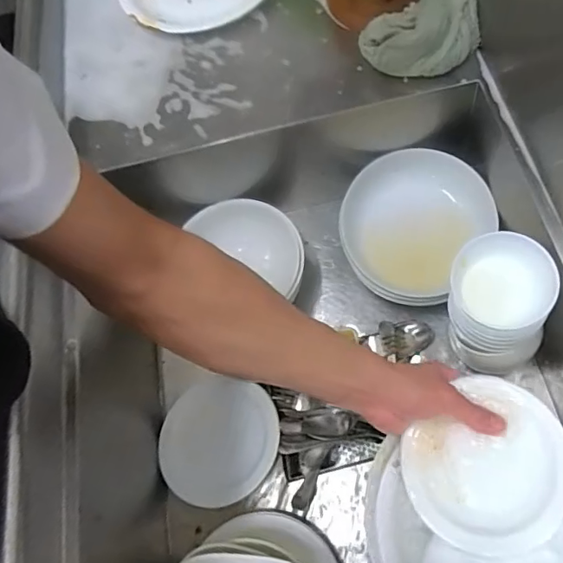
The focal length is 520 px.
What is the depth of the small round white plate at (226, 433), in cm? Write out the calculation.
Edges: (218, 375), (218, 509)
Real size ≈ 17.0 cm
Size in the image = 509 − 375 = 134 px
Depth = focal length × real size ÷ size in the image = 520 × 17.0 ÷ 134 = 66.0 cm
